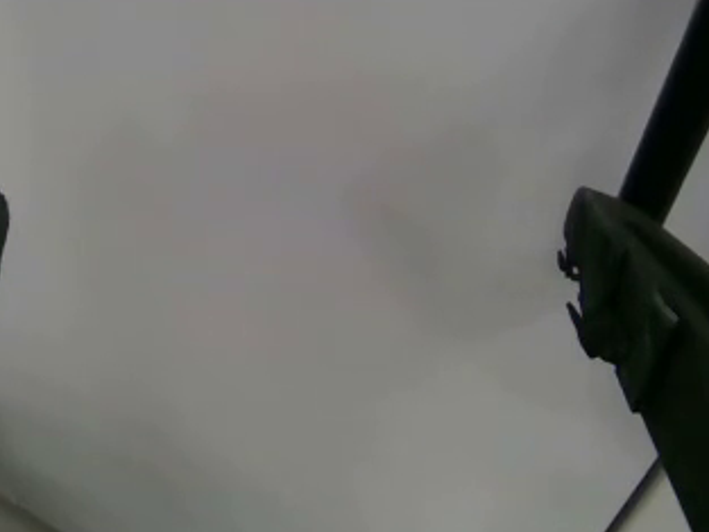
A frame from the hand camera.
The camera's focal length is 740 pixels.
camera depth of the spot at pixel <481, 21> (inches) = 6.9
the spot at pixel <599, 96> or the spot at pixel <497, 481> in front = spot at pixel <599, 96>
the spot at pixel <75, 127> distance from viewpoint (inches) = 10.2
nearer of the spot at pixel <71, 426> and the spot at pixel <252, 309> = spot at pixel <252, 309>
depth to the spot at pixel <252, 315> (inches) = 11.3
